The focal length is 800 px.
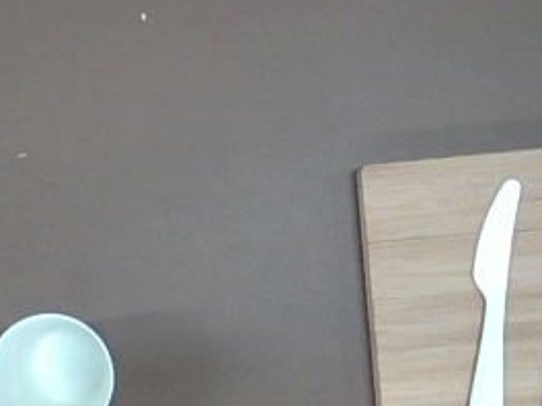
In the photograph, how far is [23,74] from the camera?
0.552 meters

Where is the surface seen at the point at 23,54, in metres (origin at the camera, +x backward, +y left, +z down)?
(-0.554, 0.173, -0.104)

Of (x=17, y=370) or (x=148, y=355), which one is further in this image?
(x=148, y=355)

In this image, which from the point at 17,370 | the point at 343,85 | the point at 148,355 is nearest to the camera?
the point at 17,370

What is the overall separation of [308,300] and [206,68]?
17.5 centimetres

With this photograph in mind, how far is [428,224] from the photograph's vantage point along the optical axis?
1.793 feet

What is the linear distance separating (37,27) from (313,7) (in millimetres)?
191

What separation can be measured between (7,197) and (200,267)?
0.143 meters

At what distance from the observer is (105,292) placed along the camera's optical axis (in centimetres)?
53.9

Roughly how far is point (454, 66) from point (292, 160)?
0.420 feet

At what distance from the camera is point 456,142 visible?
574 mm

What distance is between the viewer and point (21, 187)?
542mm

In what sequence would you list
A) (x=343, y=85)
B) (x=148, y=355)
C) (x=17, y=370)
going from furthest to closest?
(x=343, y=85) > (x=148, y=355) > (x=17, y=370)

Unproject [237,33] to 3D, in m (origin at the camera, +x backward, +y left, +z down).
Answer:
(-0.569, 0.025, -0.115)

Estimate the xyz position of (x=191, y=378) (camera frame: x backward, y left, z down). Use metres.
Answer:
(-0.537, 0.054, 0.121)

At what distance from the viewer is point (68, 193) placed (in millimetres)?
545

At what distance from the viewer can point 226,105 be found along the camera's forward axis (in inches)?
22.15

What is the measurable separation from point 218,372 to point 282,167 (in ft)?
0.485

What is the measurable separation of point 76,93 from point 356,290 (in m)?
0.236

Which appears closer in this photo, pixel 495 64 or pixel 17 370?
pixel 17 370

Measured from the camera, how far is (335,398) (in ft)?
1.785

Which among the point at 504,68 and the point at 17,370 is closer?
the point at 17,370

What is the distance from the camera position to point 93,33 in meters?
0.560
